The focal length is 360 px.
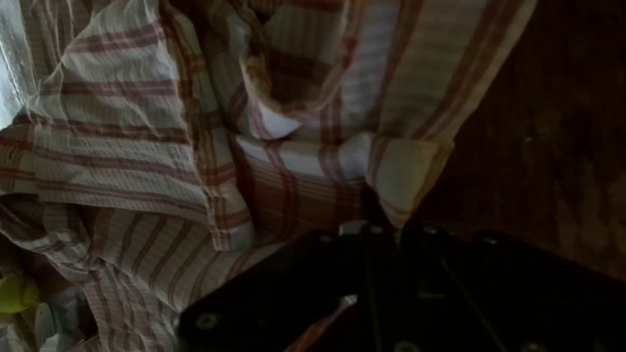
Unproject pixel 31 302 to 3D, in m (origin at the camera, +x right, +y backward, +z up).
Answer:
(-0.513, -0.651, -0.226)

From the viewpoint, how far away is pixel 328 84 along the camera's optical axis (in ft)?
0.512

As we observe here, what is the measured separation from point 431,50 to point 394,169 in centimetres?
4.7

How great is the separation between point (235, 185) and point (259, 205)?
19mm

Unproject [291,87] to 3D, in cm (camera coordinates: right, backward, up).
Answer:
(-1.2, -17.7, 4.4)

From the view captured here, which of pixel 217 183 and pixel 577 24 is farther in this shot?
pixel 217 183

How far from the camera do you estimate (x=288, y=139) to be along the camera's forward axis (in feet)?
0.602

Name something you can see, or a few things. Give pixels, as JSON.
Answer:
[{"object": "cloth", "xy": [122, 113]}]

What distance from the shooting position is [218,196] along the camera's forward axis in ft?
0.692

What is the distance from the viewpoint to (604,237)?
127mm

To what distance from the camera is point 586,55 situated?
116mm

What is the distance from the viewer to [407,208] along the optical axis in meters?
0.142

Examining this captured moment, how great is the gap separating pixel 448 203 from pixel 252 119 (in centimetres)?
10.6

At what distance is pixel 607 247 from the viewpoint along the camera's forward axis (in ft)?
0.418

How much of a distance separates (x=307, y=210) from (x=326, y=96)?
0.066 m

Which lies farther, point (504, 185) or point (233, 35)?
point (233, 35)

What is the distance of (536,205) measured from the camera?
0.449ft

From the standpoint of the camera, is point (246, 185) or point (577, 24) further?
point (246, 185)
